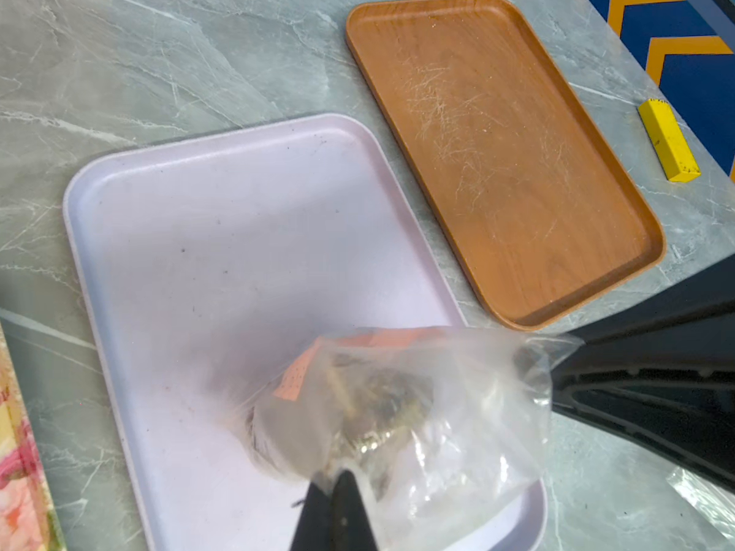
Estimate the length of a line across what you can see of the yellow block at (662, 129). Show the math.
Physical span ≈ 9.4 cm
Edges: (649, 99), (686, 181)
Span in the image = √((686 − 649)² + (181 − 99)²) = 90 px
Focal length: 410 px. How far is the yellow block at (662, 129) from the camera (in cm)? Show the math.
Depth = focal length × physical span / span in the image = 410 × 9.4 / 90 = 42.8 cm
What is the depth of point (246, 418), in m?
0.237
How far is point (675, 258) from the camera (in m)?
0.392
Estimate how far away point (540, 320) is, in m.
0.319
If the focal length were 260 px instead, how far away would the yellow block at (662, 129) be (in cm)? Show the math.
Depth = focal length × physical span / span in the image = 260 × 9.4 / 90 = 27.2 cm
